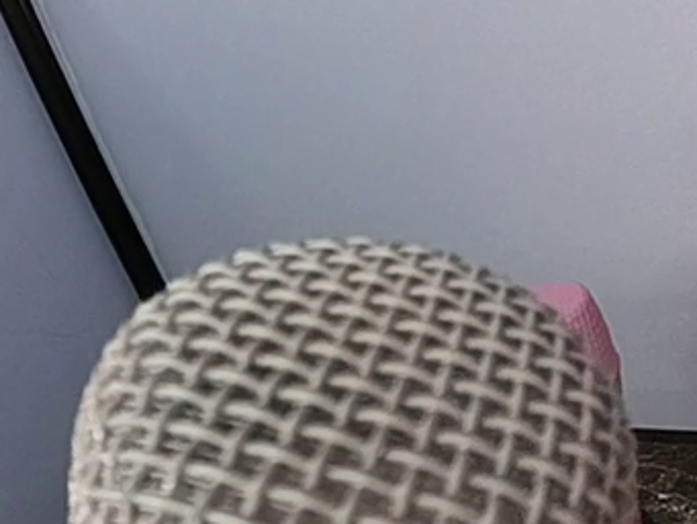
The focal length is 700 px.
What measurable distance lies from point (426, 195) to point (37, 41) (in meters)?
0.51

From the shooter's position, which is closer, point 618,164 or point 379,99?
point 618,164

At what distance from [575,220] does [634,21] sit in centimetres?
17.9

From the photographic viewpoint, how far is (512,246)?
24.64 inches

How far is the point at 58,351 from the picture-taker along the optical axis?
809 millimetres

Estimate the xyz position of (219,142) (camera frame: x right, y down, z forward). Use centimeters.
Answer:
(-13.7, -12.9, 73.8)

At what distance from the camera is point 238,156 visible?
2.415 ft

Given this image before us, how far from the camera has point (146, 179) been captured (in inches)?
32.80

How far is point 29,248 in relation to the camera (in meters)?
0.78

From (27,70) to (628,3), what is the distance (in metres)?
0.69

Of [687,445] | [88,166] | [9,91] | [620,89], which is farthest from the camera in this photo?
[88,166]

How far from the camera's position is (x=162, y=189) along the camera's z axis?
828 millimetres

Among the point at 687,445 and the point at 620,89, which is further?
the point at 687,445

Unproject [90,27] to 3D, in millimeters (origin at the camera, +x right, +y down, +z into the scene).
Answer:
(-292, -273, 739)

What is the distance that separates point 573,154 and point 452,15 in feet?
0.48

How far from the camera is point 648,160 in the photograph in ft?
1.70

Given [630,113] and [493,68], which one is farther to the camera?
[493,68]

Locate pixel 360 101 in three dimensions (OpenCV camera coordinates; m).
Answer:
(0.012, -0.145, 0.624)

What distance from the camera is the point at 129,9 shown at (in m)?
0.70

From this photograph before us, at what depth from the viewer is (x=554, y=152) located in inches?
21.96

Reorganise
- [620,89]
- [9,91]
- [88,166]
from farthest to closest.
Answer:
[88,166] → [9,91] → [620,89]

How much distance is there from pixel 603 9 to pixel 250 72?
1.131 feet

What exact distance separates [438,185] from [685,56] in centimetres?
25.2
